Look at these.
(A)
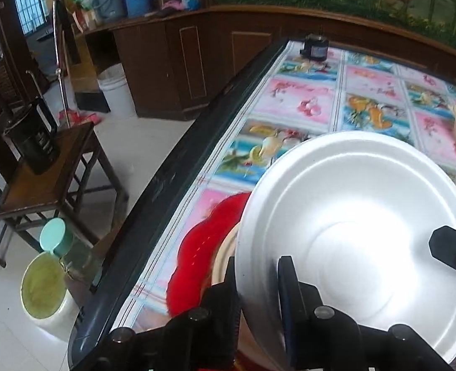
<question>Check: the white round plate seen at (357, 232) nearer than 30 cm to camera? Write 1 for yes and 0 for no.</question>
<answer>1</answer>
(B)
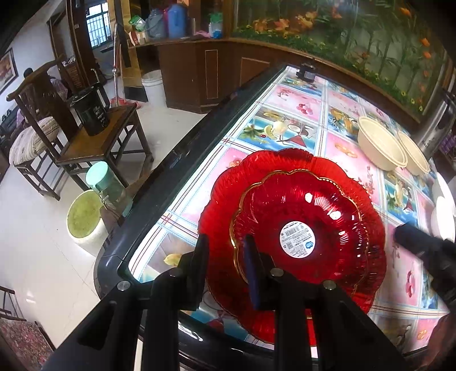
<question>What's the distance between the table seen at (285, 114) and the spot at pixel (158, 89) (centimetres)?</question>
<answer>~162.7 cm.</answer>
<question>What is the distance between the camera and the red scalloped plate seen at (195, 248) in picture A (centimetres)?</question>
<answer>~19.8 cm.</answer>
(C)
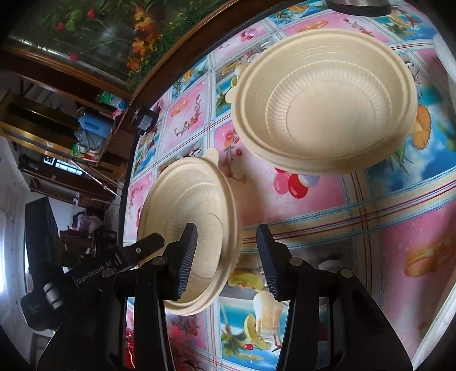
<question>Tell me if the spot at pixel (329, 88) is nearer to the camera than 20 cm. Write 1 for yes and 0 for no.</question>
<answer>1</answer>
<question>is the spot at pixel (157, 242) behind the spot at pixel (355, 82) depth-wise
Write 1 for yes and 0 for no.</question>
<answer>1</answer>
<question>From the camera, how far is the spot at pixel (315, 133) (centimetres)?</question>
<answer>~12.8 cm.</answer>
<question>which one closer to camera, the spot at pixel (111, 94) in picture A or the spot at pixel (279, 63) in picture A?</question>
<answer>The spot at pixel (279, 63) in picture A.</answer>
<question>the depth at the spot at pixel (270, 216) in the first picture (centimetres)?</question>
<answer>~11.5 cm.</answer>
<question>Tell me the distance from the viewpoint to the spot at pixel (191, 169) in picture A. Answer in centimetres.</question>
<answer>~32.3 cm.</answer>
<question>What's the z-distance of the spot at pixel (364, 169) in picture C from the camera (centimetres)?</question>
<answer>~9.5 cm.</answer>
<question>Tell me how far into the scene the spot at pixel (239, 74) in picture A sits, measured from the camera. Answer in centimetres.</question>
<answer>~49.8 cm.</answer>
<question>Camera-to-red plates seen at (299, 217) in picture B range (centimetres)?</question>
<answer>~18.7 cm.</answer>
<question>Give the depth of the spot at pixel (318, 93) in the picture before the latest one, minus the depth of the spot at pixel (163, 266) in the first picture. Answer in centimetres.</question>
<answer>15.9 cm.</answer>
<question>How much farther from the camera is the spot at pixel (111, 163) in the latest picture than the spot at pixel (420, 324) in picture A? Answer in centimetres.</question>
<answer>164.0 cm.</answer>
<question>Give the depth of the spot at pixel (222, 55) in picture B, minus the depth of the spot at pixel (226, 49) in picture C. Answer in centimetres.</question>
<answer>80.6 cm.</answer>
